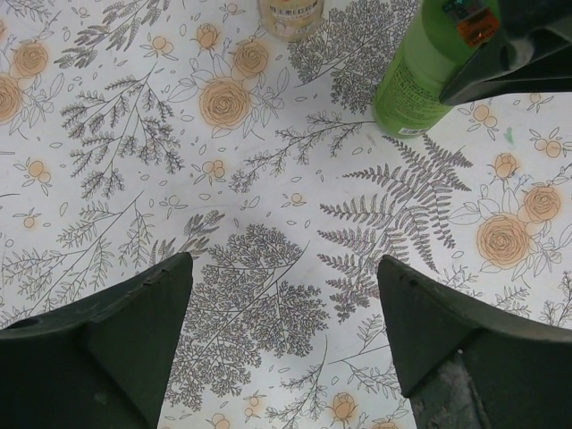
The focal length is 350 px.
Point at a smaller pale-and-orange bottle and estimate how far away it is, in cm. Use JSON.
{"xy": [290, 20], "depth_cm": 24.0}
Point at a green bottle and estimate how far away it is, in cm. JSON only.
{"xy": [448, 29], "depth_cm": 16.0}
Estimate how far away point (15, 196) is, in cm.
27.3
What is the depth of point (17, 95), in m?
0.275
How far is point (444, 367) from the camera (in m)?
0.087
